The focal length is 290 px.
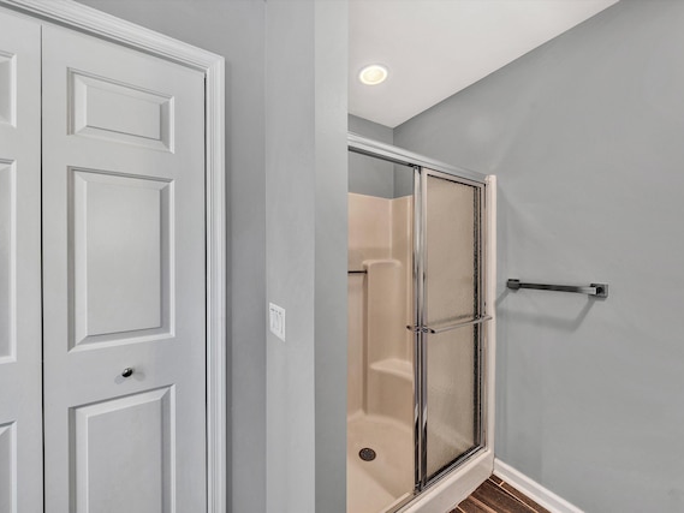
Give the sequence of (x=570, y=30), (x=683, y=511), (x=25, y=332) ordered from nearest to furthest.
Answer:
(x=25, y=332)
(x=683, y=511)
(x=570, y=30)

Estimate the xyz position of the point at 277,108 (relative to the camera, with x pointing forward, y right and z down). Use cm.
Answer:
(99, -22, -51)

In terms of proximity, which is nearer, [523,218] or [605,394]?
[605,394]

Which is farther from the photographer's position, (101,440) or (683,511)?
(683,511)

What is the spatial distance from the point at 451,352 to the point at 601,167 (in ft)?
3.40

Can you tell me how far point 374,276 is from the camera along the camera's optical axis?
206cm

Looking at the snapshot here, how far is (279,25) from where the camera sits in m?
0.97

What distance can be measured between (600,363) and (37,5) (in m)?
2.25

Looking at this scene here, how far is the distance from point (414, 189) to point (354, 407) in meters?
1.51

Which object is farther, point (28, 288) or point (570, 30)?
point (570, 30)

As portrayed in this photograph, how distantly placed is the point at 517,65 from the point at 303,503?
2047 millimetres

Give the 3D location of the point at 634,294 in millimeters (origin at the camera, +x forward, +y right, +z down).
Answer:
(1151, 1129, 150)

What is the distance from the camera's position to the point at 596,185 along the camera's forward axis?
1.25 m

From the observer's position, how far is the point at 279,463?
989 millimetres

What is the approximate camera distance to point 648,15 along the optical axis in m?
1.10

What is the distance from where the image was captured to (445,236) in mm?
1450

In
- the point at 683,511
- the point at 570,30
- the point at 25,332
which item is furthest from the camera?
the point at 570,30

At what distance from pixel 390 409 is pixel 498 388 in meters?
0.71

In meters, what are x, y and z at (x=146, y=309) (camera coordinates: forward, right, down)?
(0.92, -0.63, 0.17)

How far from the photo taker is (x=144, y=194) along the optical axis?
907 millimetres

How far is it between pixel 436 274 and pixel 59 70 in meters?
1.52

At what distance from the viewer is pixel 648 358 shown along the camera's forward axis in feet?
3.67

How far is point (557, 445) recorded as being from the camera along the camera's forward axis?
1.36 m
